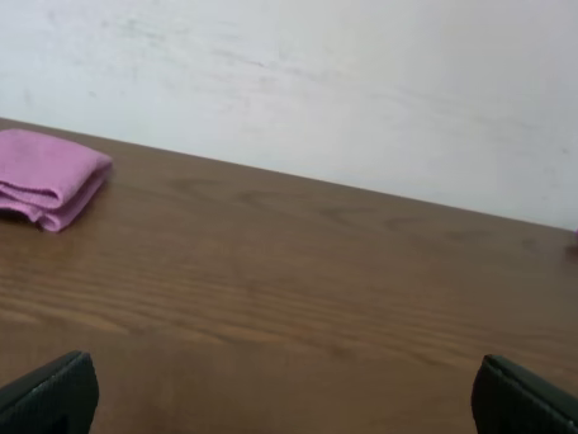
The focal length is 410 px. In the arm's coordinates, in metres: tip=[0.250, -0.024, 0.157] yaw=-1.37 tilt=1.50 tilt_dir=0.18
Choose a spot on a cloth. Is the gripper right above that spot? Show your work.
Cloth: pixel (32, 173)
Spot straight below the gripper: below the picture
Offset right in the picture ≈ -0.204 m
Offset up in the picture ≈ 0.284 m
Picture right, in the arm's axes = (cos(yaw), sin(yaw)) = (cos(-1.37), sin(-1.37)) = (0.199, -0.980)
Picture up, in the arm's axes = (-sin(yaw), cos(yaw)) = (0.980, 0.199)
Move = offset right · picture right + offset up · picture up = -0.204 · (0.199, -0.980) + 0.284 · (0.980, 0.199) = (0.238, 0.256) m
New position = tip + move = (0.250, -0.024) + (0.238, 0.256) = (0.488, 0.232) m
Distance to move = √(0.238² + 0.256²) = 0.350 m
Lined up (within 0.02 m)? 0.350 ≥ 0.02, so no
